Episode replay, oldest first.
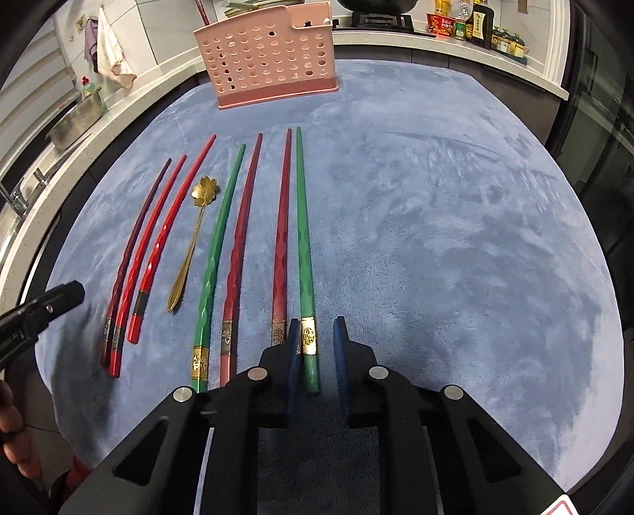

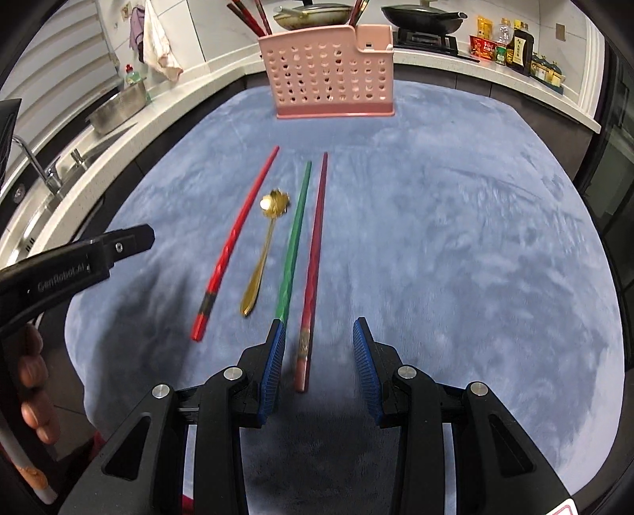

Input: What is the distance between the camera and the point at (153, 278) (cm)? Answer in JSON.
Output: {"estimate_cm": 20.3}
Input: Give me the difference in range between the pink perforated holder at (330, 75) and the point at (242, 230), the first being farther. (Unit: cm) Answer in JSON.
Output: {"estimate_cm": 4.7}
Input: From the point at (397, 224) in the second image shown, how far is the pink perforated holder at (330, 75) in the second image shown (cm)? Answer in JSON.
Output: {"estimate_cm": 24.2}
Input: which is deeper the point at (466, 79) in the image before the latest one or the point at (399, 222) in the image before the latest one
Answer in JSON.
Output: {"estimate": "point at (466, 79) in the image before the latest one"}
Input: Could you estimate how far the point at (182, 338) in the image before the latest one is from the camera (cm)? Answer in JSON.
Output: {"estimate_cm": 13.3}
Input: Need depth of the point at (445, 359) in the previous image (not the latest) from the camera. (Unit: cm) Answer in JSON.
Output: {"estimate_cm": 10.9}
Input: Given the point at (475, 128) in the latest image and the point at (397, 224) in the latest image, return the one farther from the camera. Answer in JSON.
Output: {"estimate": "point at (475, 128) in the latest image"}
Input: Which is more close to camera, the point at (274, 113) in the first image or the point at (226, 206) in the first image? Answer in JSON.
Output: {"estimate": "point at (226, 206) in the first image"}
